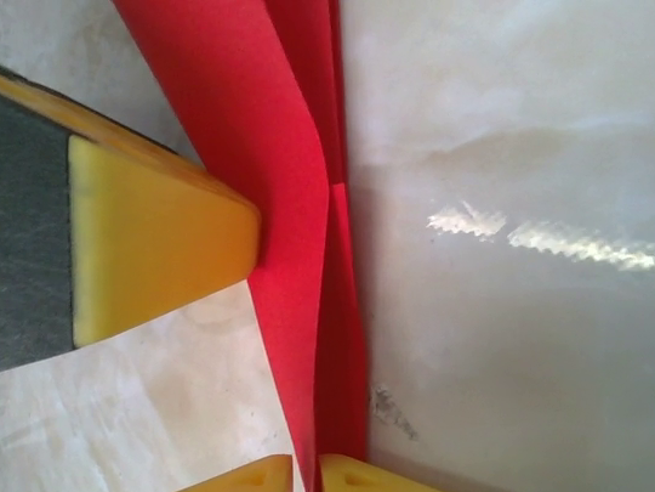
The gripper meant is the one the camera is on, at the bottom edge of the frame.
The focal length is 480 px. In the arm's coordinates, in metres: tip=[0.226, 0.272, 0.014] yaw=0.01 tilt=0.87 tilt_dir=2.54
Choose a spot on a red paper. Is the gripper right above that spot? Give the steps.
Red paper: pixel (249, 69)
Going straight down, the gripper lands at: (330, 468)
Offset right in the image ~ -0.015 m
Offset up in the image ~ 0.083 m
Image right, in the arm's axes = (cos(yaw), sin(yaw)) = (cos(0.01), sin(0.01)) = (1.000, 0.010)
Image up, in the arm's axes = (-sin(yaw), cos(yaw)) = (-0.010, 1.000)
Move = offset right * image right + offset up * image up = -0.015 * (1.000, 0.010) + 0.083 * (-0.010, 1.000) = (-0.016, 0.083) m
Target = tip + move = (0.226, 0.272) + (-0.016, 0.083) = (0.210, 0.355) m
Length of the move = sqrt((-0.016)**2 + 0.083**2) = 0.085 m
Lined up (within 0.02 m)? 0.085 >= 0.02, so no
